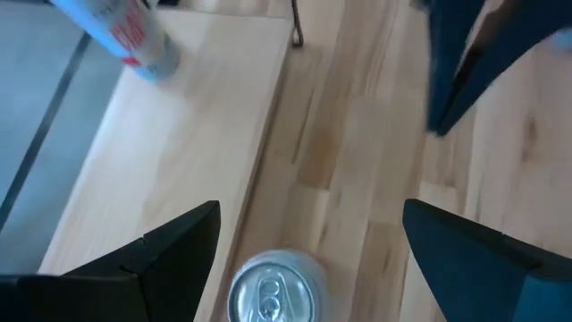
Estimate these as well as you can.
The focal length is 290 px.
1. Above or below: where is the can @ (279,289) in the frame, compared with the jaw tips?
In the frame, the can @ (279,289) is below the jaw tips.
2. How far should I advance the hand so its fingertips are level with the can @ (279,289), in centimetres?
Around 4cm to go.
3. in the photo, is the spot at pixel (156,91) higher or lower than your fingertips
In the photo, the spot at pixel (156,91) appears higher than the fingertips.
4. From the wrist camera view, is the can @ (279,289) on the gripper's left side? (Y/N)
Y.
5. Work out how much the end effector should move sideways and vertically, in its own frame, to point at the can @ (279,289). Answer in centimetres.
The gripper should go 2cm left and 8cm down.
